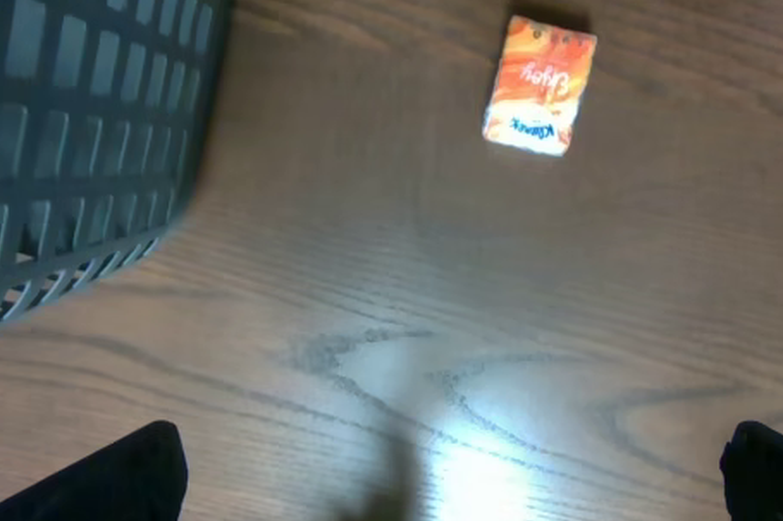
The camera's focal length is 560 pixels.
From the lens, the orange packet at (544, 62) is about 0.334m away.
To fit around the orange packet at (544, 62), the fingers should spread 0.051m.
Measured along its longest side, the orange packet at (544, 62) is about 0.073m.
